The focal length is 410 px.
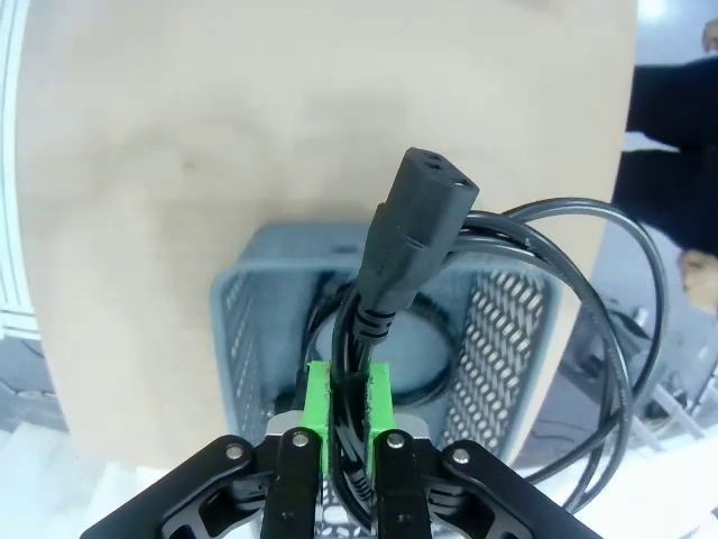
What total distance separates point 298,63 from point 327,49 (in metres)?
0.025

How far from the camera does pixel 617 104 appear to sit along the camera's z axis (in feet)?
1.063

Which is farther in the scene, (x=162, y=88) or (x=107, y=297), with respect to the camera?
(x=107, y=297)

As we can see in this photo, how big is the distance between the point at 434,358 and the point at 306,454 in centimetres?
32.7

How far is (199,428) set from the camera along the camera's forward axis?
1.355ft

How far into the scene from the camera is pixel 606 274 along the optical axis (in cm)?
141.9

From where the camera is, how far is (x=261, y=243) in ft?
0.881

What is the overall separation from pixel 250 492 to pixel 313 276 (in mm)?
268

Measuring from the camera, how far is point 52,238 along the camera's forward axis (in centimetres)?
31.1

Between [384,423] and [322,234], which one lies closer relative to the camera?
[384,423]

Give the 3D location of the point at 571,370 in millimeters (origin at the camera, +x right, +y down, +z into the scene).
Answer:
(853, 368, 1464)

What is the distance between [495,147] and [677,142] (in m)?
0.541

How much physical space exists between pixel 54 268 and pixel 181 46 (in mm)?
243

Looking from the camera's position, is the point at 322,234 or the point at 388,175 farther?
the point at 388,175

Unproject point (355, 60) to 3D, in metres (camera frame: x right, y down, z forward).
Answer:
(-0.004, -0.173, 0.291)

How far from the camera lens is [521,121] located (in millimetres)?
325

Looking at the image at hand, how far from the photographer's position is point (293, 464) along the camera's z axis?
0.088 metres

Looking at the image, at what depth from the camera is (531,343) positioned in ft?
0.920

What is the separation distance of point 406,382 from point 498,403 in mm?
112

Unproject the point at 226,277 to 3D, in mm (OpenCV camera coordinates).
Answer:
(-74, 0, 217)

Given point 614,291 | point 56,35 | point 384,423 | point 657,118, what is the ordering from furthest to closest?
1. point 614,291
2. point 657,118
3. point 56,35
4. point 384,423

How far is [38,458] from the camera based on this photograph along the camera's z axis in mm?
1190

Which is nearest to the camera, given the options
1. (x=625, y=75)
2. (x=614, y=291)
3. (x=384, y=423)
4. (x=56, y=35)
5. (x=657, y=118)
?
(x=384, y=423)
